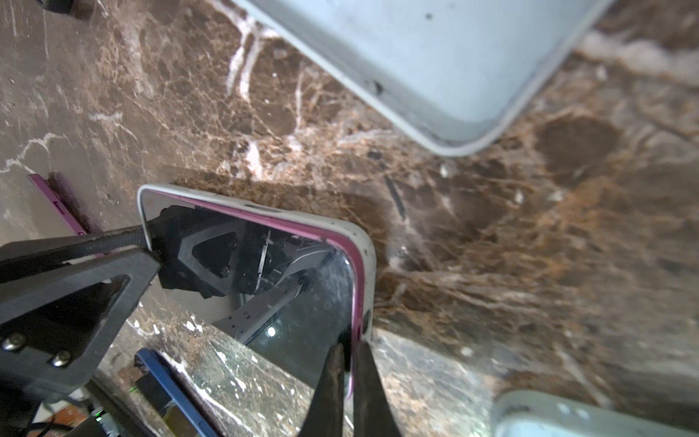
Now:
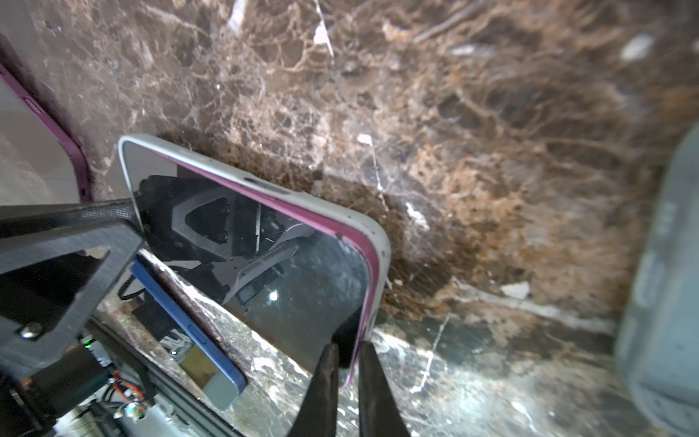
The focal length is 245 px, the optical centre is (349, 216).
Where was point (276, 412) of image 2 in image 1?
out of view
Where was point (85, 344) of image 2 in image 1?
[96, 417]
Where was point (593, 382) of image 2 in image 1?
out of view
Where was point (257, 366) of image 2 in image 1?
out of view
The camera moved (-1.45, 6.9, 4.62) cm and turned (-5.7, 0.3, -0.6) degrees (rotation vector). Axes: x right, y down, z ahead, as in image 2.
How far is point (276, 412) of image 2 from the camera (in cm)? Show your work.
Same point in image 1: out of view, so can't triangulate
Estimated depth: about 17.8 cm
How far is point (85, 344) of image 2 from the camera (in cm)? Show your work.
Same point in image 1: (96, 417)
Lens distortion: small, but non-square pixels can throw off triangulation
Estimated depth: about 32.0 cm
